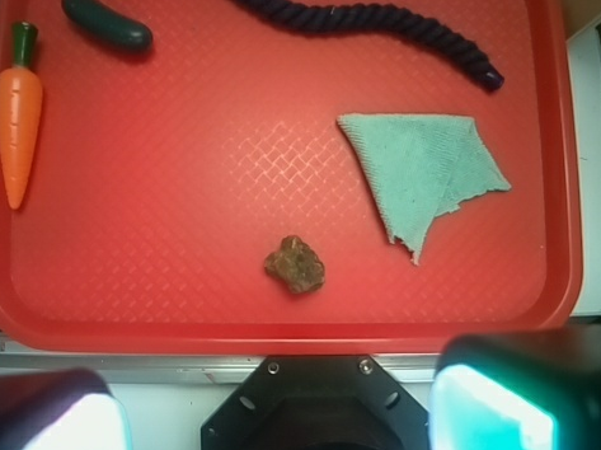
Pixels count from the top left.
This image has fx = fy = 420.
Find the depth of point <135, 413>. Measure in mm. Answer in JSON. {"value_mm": 267}
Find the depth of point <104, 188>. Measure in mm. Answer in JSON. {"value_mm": 278}
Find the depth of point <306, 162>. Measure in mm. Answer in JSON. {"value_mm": 288}
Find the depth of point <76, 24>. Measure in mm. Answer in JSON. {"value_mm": 289}
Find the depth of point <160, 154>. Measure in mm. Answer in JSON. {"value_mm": 282}
